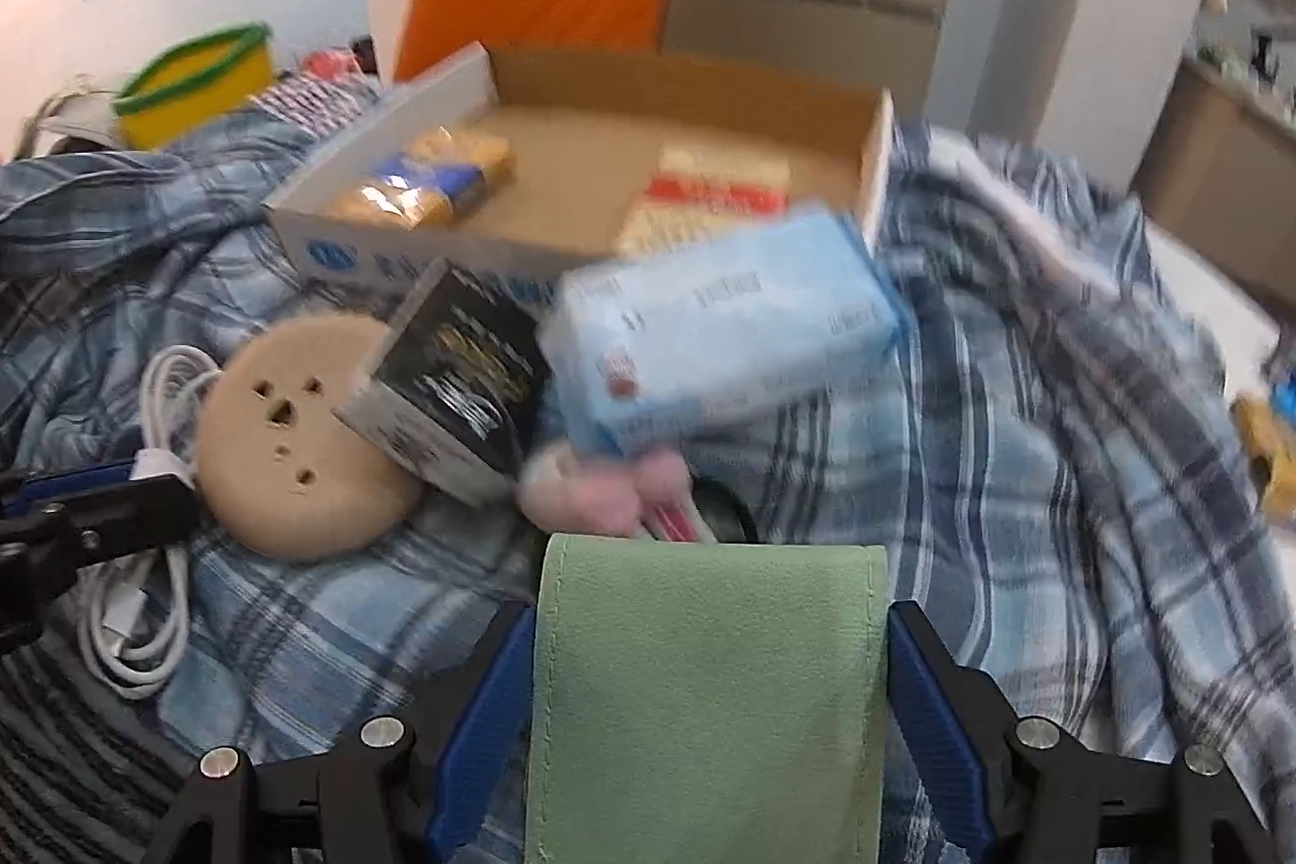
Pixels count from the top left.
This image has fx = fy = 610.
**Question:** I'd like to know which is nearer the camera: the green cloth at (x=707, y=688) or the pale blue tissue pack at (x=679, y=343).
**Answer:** the green cloth

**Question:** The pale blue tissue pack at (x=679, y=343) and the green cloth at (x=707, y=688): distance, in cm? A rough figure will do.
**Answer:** ~7 cm

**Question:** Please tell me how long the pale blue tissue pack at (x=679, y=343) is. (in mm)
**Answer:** ~82 mm

